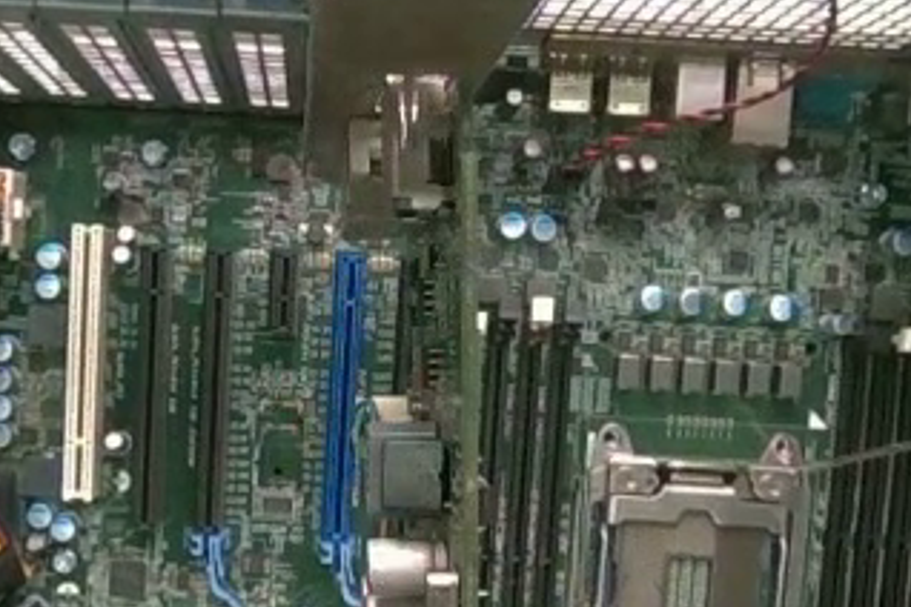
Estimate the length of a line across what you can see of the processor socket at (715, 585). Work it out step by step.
Actual size ≈ 7.4 cm
Opposite edges: (573, 576), (799, 591)
Size in the image = √((799 - 573)² + (591 - 576)²) = 226 px
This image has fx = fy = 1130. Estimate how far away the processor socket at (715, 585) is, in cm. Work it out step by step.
Distance from the camera = focal length × actual size / size in the image = 1130 × 7.4 / 226 = 37.0 cm
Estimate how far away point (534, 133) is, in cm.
35.2
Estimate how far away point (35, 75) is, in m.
0.313
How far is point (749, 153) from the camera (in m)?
0.356
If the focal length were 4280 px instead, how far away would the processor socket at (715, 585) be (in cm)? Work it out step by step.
Distance from the camera = focal length × actual size / size in the image = 4280 × 7.4 / 226 = 140.1 cm
